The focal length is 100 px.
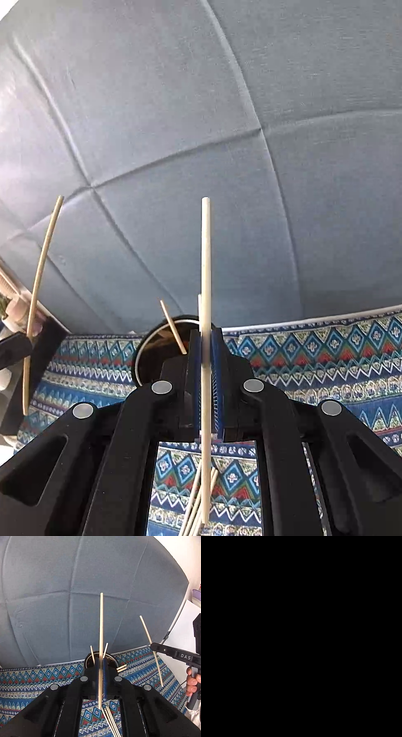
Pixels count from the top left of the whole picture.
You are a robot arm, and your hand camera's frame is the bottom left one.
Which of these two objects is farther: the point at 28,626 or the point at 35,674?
the point at 35,674

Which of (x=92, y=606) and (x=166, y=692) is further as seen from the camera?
(x=166, y=692)

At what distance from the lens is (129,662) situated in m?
0.509

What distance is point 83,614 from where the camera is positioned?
10.98 inches

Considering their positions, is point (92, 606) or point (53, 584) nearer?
point (53, 584)

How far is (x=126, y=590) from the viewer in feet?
0.906

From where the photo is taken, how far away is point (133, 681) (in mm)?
418

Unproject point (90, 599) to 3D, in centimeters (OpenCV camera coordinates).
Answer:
(-2.7, -10.4, 25.4)

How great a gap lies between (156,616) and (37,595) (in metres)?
0.542

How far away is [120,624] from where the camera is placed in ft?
1.237

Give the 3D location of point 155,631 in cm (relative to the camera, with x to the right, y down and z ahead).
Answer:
(36.7, -3.5, 56.5)

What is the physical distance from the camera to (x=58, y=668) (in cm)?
37.4

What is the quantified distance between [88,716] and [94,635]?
318 millimetres

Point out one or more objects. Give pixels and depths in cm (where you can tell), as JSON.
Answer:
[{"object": "pale wooden chopstick", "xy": [101, 621]}, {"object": "blue-grey quilted cushion", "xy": [69, 590], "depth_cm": 21.1}, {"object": "patterned cloth", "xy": [38, 683], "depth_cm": 29.9}, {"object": "dark round cup", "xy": [112, 659], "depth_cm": 30.0}]

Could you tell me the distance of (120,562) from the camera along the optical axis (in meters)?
0.205

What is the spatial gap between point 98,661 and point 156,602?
41.7cm

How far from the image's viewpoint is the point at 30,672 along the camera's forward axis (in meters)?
0.312

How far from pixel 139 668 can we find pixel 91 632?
1.168ft
